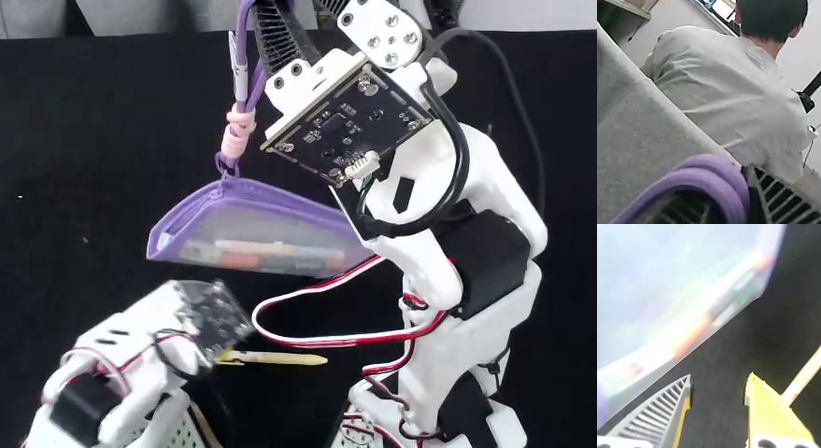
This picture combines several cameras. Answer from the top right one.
the depth at the surface at (730, 85)?
Roughly 840 mm from the viewpoint.
Depth of the surface at (752, 116) from the viewer?
821 mm.
What depth would a depth sensor at the camera report for the surface at (752, 32)?
About 966 mm.
Which is closest to the camera between the surface at (746, 90) and the surface at (684, 216)?
The surface at (684, 216) sits closer.
From the camera, how far is the surface at (721, 96)?
830 mm or so.
What depth does the camera see the surface at (684, 191) at?
Somewhere near 114 mm.
